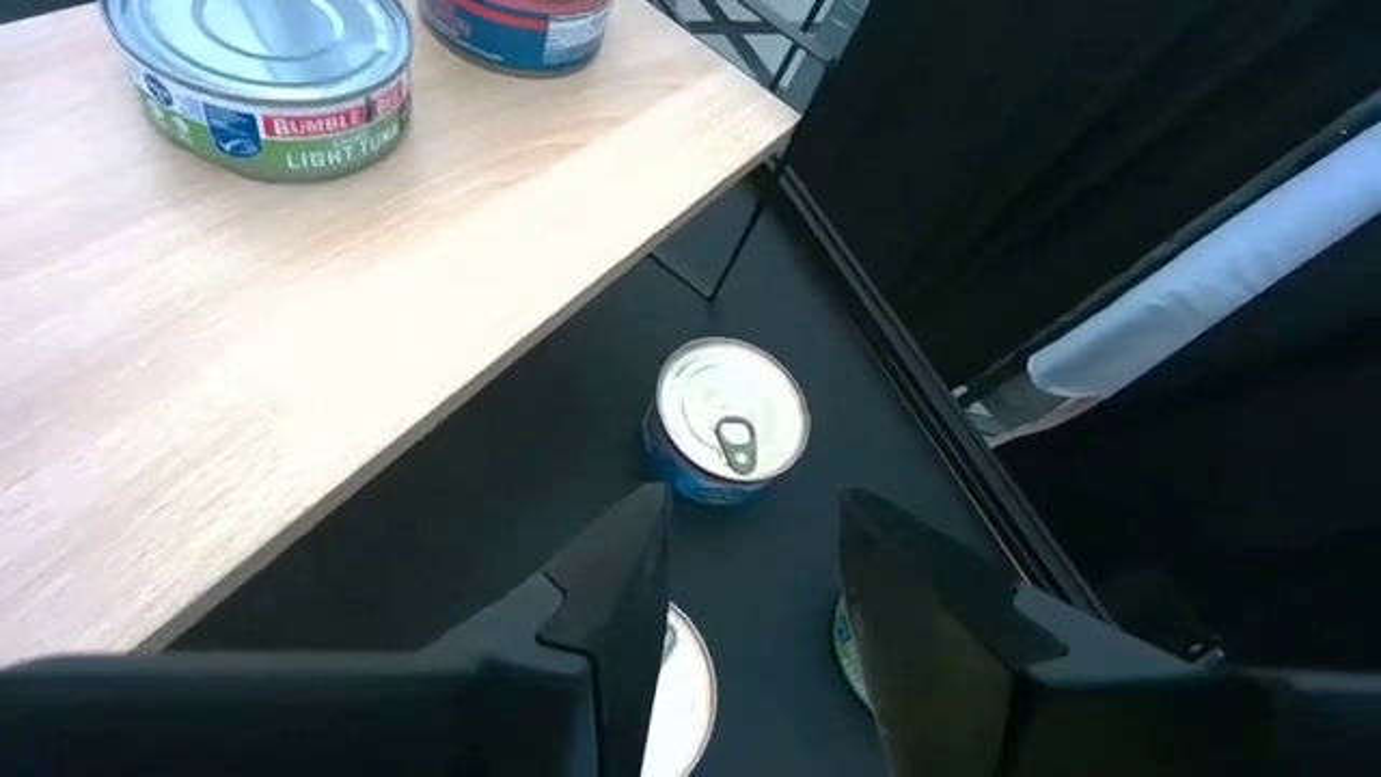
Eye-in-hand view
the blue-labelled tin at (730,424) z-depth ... 365 millimeters
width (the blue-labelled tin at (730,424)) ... 80 millimeters
